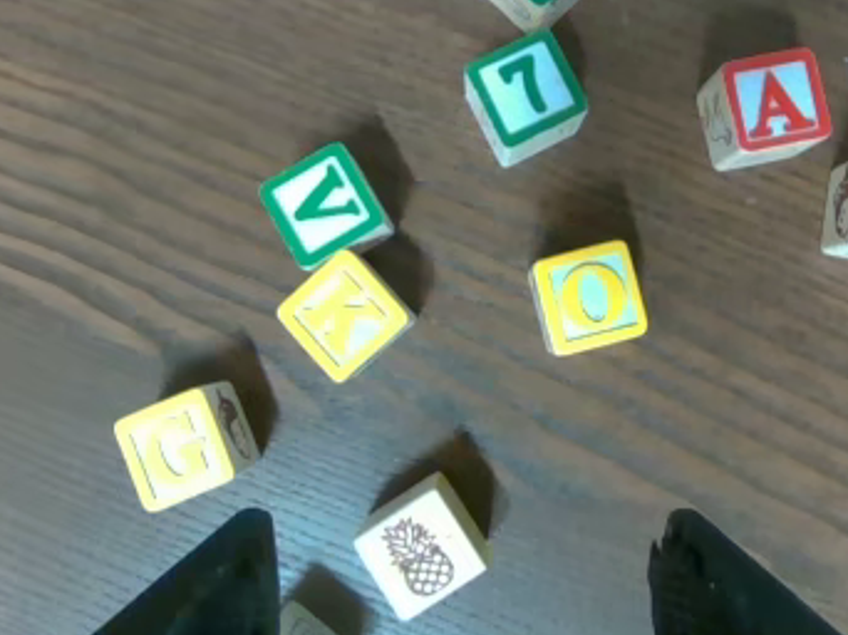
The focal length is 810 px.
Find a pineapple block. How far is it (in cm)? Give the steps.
Pixel: (422, 551)
Endpoints: (375, 577), (469, 516)
Size in pixels = sqrt((469 - 375)**2 + (577 - 516)**2) = 112 px
Actual size ~ 3.3 cm
Distance = focal length * actual size / size in pixels = 810 * 3.3 / 112 = 23.9 cm
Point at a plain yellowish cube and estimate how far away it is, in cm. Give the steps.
Pixel: (187, 440)
Endpoints: (169, 398), (206, 490)
Size in pixels = sqrt((206 - 169)**2 + (490 - 398)**2) = 99 px
Actual size ~ 3.0 cm
Distance = focal length * actual size / size in pixels = 810 * 3.0 / 99 = 24.5 cm
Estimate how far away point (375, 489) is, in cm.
27.2
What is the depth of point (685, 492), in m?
0.270
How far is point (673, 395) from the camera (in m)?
0.272
